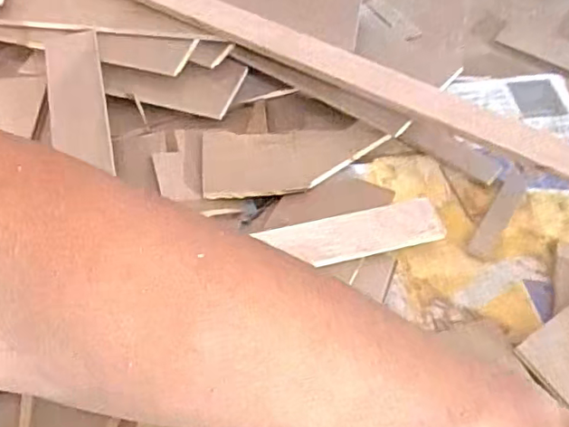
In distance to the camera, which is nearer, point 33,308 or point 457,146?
point 33,308

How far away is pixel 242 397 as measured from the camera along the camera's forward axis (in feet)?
0.661

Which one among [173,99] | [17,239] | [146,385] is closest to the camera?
[17,239]

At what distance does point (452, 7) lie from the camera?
3.499 feet

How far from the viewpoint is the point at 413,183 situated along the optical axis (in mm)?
810

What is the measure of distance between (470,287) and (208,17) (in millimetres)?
530

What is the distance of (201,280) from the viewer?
194mm

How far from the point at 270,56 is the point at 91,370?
2.314 ft

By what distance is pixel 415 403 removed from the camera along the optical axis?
0.731ft

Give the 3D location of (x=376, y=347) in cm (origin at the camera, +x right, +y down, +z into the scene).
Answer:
(3.6, 5.2, 22.7)

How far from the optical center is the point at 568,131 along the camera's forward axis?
889 mm

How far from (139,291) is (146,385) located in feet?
0.117

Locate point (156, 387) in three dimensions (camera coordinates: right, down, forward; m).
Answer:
(-0.043, 0.059, 0.197)

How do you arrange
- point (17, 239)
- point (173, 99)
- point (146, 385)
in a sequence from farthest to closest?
point (173, 99) → point (146, 385) → point (17, 239)

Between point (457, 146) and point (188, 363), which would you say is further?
point (457, 146)

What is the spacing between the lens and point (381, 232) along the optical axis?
696 millimetres

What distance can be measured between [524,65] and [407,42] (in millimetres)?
197

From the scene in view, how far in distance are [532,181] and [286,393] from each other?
71.2 centimetres

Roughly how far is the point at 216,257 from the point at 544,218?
690 mm

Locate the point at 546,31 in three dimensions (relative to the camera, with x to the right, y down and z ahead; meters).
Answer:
(0.473, -0.329, 1.057)

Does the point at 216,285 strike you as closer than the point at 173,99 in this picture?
Yes

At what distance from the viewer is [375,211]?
0.714 metres

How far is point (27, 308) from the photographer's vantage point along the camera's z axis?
0.597 ft
